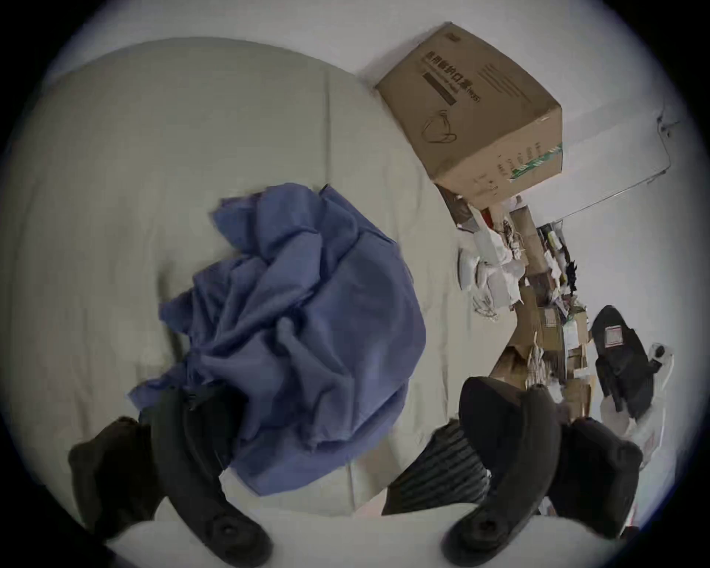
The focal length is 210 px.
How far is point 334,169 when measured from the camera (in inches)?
12.48

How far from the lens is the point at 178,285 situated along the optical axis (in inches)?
5.92

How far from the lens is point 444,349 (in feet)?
1.202

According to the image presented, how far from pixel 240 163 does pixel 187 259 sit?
145 millimetres

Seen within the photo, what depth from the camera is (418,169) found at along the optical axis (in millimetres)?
543

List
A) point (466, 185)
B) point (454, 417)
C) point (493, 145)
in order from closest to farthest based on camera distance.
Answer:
point (454, 417) < point (493, 145) < point (466, 185)

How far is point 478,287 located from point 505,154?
43.3cm

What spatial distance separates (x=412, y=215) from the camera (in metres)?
0.424

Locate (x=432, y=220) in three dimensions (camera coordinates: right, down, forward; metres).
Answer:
(0.192, -0.159, 0.484)

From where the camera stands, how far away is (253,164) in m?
0.228

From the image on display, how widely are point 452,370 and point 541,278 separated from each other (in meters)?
1.467

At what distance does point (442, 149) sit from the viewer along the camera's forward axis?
533 millimetres

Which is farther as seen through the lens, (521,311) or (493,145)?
(521,311)

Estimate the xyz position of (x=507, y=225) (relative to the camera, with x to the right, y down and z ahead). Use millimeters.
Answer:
(910, -356, 1018)

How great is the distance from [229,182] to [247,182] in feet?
0.074

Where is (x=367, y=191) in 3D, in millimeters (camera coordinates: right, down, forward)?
(22, -167, 352)

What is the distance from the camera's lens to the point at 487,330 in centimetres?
53.1

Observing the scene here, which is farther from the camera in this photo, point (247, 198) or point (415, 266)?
point (415, 266)

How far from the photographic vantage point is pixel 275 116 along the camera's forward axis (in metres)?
0.272

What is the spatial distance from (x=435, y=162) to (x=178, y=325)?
2.375 ft

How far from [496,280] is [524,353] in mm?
657

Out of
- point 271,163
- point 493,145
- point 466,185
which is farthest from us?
point 466,185

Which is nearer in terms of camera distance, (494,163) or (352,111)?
(352,111)
